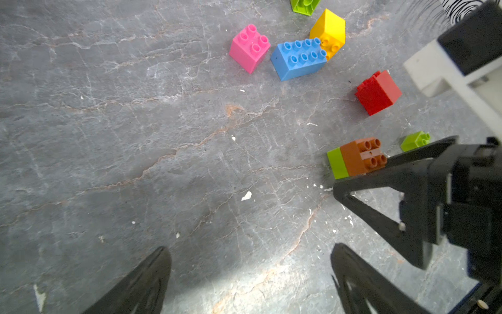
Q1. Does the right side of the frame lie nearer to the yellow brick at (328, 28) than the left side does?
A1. Yes.

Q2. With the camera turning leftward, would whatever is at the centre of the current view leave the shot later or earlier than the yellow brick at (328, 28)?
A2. Later.

